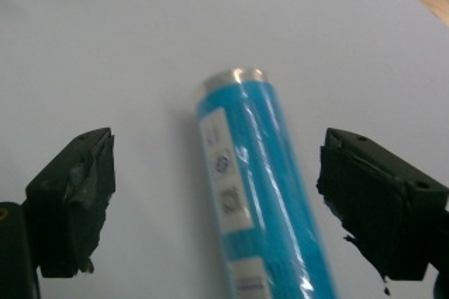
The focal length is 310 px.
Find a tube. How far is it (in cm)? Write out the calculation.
Location: (248, 187)
Edge pixels: (212, 197), (302, 180)
Apparent size = √((302 − 212)² + (197 − 180)²) = 92 px
Real size ≈ 5.7 cm
Distance from the camera = focal length × real size ÷ apparent size = 310 × 5.7 ÷ 92 = 19.2 cm
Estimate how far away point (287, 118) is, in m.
0.271
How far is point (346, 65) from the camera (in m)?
0.310
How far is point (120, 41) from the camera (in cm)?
26.9
